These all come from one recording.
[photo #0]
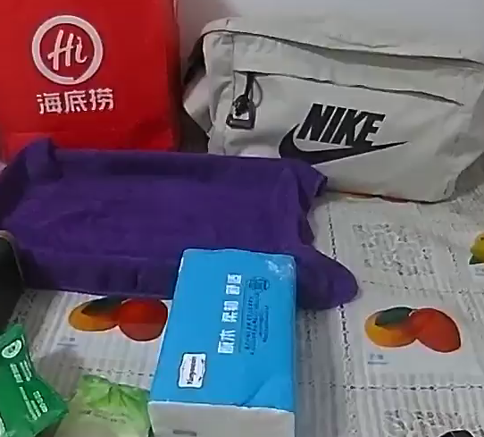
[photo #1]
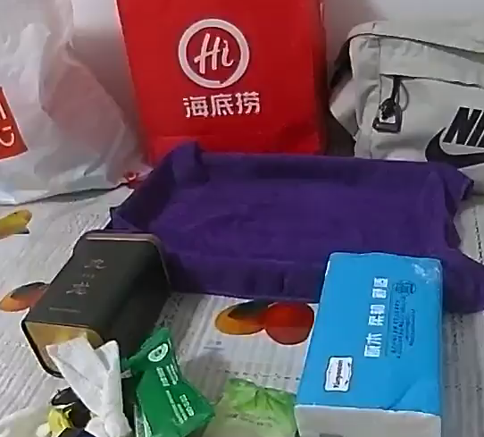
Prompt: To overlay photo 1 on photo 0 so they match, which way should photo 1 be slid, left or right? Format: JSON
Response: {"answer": "left"}

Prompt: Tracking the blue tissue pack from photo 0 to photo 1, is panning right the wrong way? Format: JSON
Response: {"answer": "no"}

